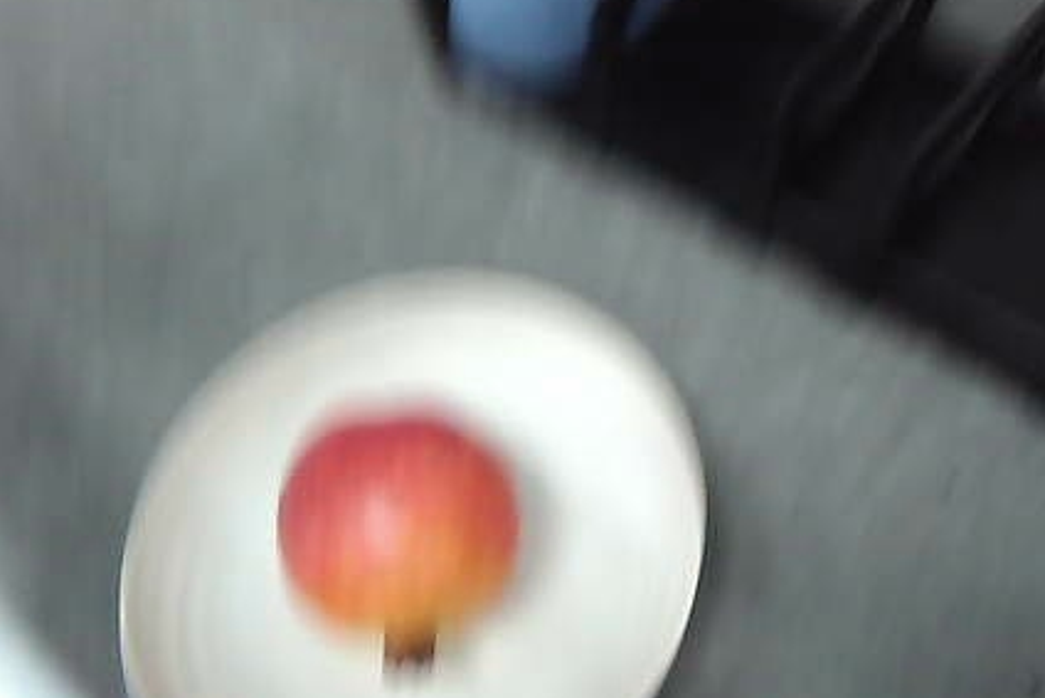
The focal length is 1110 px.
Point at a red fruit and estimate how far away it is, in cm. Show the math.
Pixel: (398, 506)
Endpoints: (301, 452), (497, 598)
Span in the image = √((497 - 301)² + (598 - 452)²) = 244 px
Real span ≈ 7.5 cm
Distance = focal length · real span / span in the image = 1110 · 7.5 / 244 = 34.1 cm
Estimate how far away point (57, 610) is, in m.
0.416
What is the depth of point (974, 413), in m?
0.404
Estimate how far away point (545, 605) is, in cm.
38.7
